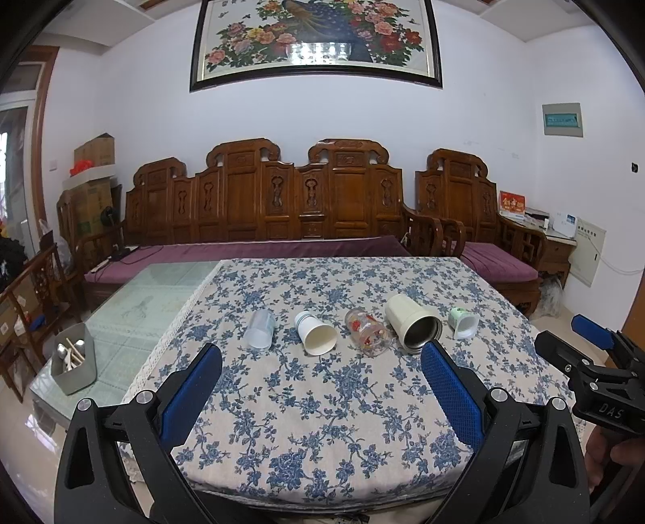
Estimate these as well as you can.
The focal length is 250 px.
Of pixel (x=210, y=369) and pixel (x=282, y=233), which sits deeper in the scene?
pixel (x=282, y=233)

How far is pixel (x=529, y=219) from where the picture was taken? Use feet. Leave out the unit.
5

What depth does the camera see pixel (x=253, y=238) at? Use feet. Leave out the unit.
5

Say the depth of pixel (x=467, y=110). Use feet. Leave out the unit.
4

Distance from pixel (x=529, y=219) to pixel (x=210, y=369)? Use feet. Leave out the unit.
7

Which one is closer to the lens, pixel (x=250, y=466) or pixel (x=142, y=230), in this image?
pixel (x=250, y=466)

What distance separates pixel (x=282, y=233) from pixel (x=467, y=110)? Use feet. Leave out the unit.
6

